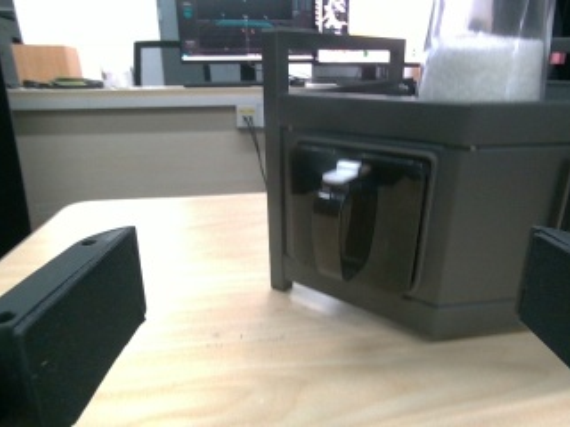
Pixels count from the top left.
Measured in 3D, the distance from the surface at 426,88 to the surface at 266,319 is 6 inches.
In the depth comparison of the surface at 291,237 and the surface at 426,88, the closer one is the surface at 426,88.
In the comparison between the surface at 227,182 and the surface at 266,319, the closer to the camera is the surface at 266,319.
Subtracting the depth of the surface at 521,84 from that of the surface at 129,86 gives 53 inches.
The estimated distance from the surface at 227,182 to the surface at 398,324 is 56 inches.
Relative to the camera, the surface at 398,324 sits at a depth of 9 inches.
The surface at 129,86 lies at a distance from the surface at 291,237 of about 59 inches.
